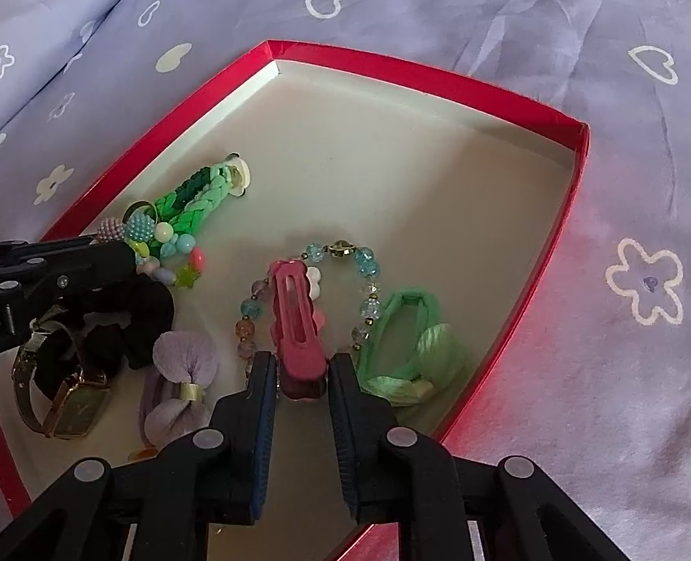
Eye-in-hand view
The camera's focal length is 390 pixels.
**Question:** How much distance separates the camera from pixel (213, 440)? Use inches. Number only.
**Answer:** 2.9

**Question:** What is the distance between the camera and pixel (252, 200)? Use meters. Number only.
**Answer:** 0.190

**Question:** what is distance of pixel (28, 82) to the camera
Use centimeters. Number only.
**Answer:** 32.3

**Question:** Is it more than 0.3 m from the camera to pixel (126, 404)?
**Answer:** No

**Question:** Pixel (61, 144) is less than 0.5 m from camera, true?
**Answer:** Yes

